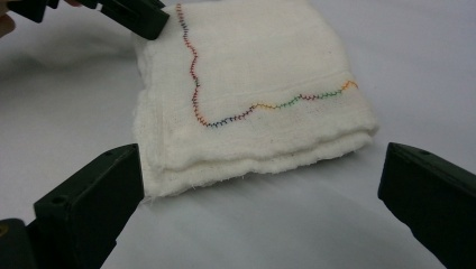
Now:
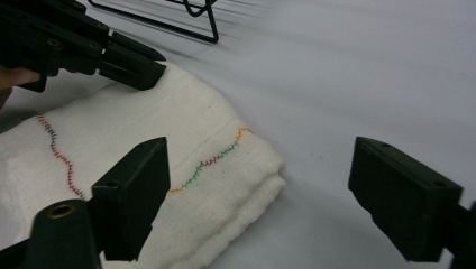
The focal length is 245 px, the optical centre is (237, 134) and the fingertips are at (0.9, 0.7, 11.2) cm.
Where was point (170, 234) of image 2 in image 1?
[252, 136]
